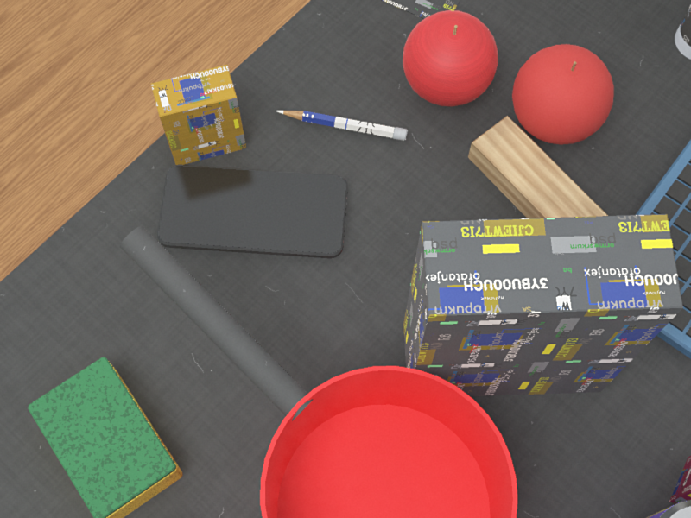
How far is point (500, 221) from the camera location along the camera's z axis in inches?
23.87

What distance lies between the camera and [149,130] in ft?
5.258

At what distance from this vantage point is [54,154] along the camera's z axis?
1587 millimetres

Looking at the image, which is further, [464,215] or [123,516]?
[464,215]

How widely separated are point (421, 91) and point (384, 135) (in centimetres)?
5.1

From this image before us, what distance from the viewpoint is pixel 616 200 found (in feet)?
2.749

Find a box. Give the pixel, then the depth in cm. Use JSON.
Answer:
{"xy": [538, 300], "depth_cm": 58.7}

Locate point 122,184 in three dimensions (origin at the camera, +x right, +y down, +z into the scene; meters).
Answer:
(-0.190, -0.064, 0.843)

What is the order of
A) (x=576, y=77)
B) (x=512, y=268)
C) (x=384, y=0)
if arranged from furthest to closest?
(x=384, y=0), (x=576, y=77), (x=512, y=268)

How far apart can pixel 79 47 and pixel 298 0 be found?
1.237 ft

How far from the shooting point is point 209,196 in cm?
82.9

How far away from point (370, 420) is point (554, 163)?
26.1 cm

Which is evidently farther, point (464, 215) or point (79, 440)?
point (464, 215)

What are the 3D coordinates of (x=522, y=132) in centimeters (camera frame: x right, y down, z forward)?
(14.8, -10.6, 82.9)

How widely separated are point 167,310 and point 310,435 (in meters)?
0.156

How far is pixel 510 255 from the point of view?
59.8cm

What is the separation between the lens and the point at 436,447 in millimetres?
756

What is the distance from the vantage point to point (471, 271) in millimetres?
594
